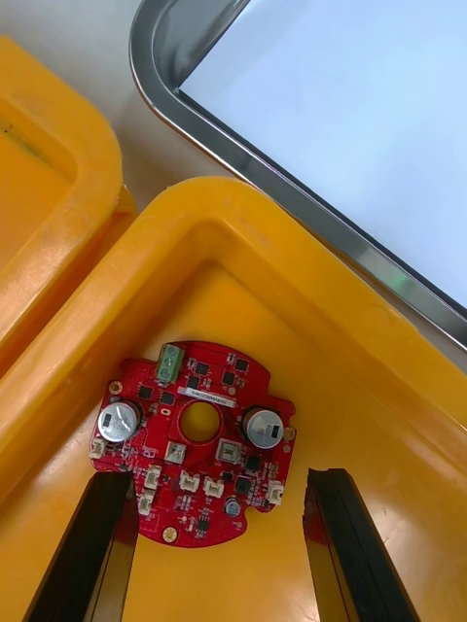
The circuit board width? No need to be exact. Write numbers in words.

nine centimetres

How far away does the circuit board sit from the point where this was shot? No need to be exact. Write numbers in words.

seventeen centimetres

